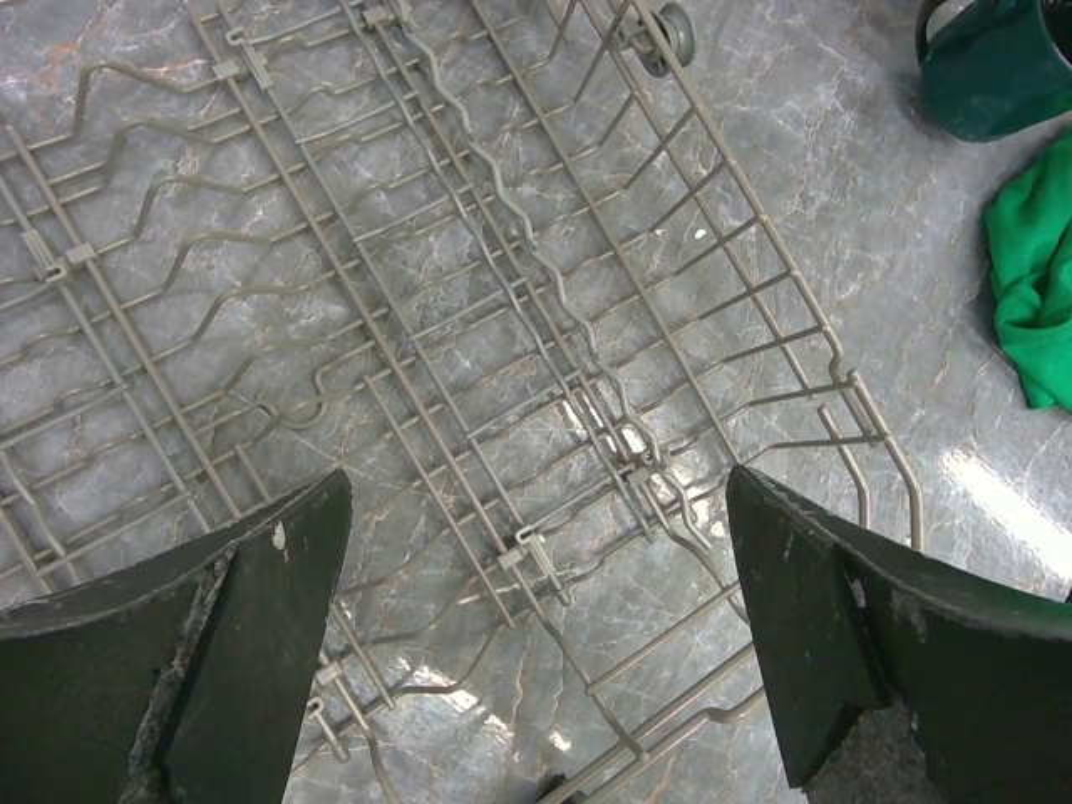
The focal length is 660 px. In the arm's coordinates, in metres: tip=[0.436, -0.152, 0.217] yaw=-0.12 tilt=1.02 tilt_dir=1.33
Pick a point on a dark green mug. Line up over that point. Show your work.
Dark green mug: at (995, 67)
Where the gripper would land: (468, 490)
Gap right in the picture ≈ 0.300 m
Gap up in the picture ≈ 0.243 m
Picture right, in the arm's axes = (cos(yaw), sin(yaw)) = (cos(-0.12), sin(-0.12)) = (0.993, -0.120)
Picture up, in the arm's axes = (-sin(yaw), cos(yaw)) = (0.120, 0.993)
Move = gap right × picture right + gap up × picture up = 0.300 × (0.993, -0.120) + 0.243 × (0.120, 0.993) = (0.327, 0.205) m
Goal = tip + move = (0.436, -0.152) + (0.327, 0.205) = (0.763, 0.053) m
Distance to move = √(0.327² + 0.205²) = 0.386 m
Lined up already (within 0.02 m)? 0.386 ≥ 0.02, so no
